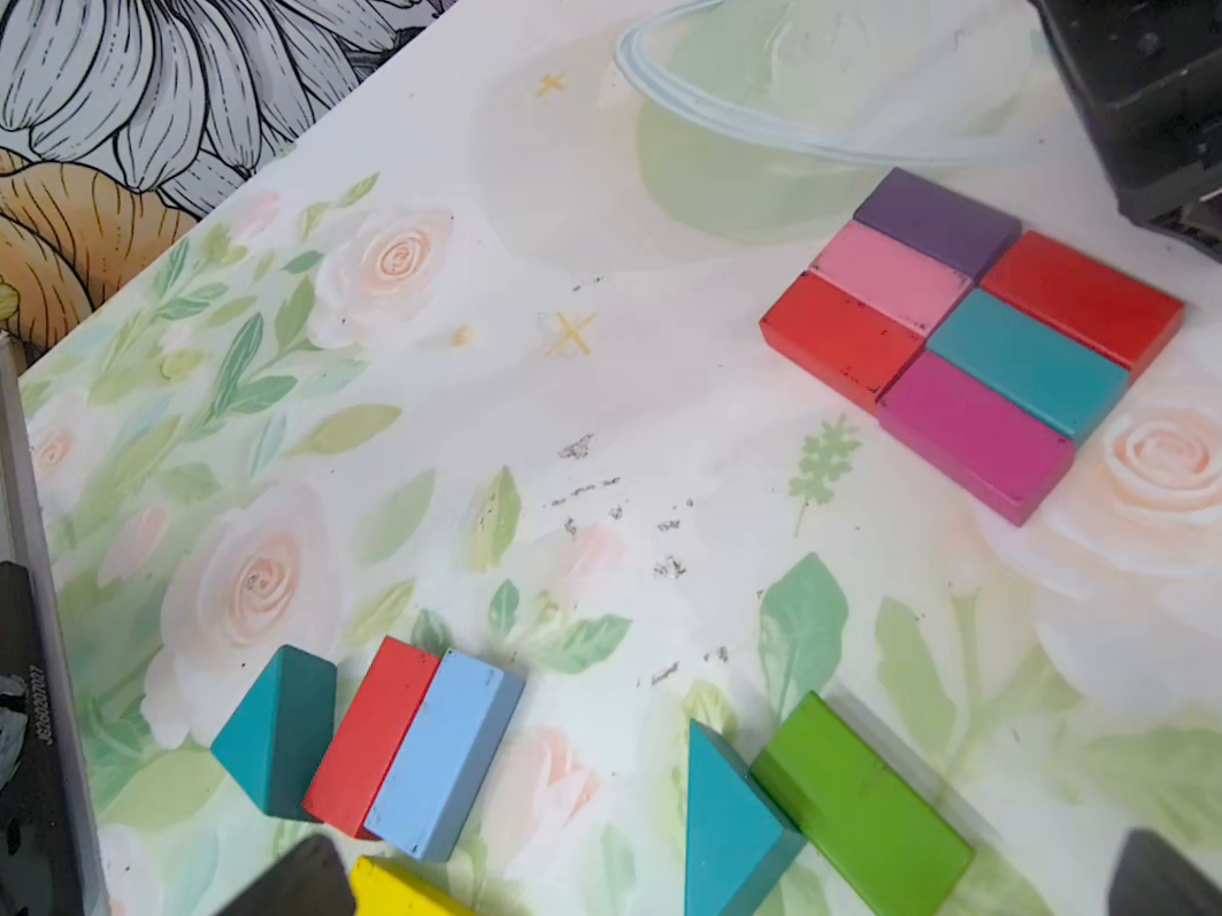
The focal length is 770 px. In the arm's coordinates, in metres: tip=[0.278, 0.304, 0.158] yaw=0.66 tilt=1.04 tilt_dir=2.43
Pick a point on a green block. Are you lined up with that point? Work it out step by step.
Green block: pixel (858, 817)
Where the gripper would land if lowered vertically: (893, 901)
Error right in the picture ≈ -0.008 m
Error up in the picture ≈ 0.019 m
Picture right, in the arm's axes = (cos(yaw), sin(yaw)) = (cos(0.66), sin(0.66)) = (0.790, 0.613)
Picture up, in the arm's axes = (-sin(yaw), cos(yaw)) = (-0.613, 0.790)
Move = error right × picture right + error up × picture up = -0.008 × (0.790, 0.613) + 0.019 × (-0.613, 0.790) = (-0.018, 0.010) m
Goal = tip + move = (0.278, 0.304) + (-0.018, 0.010) = (0.260, 0.314) m
Length of the move = √((-0.018)² + 0.010²) = 0.021 m
Lined up (within 0.02 m)? 0.021 ≥ 0.02, so no
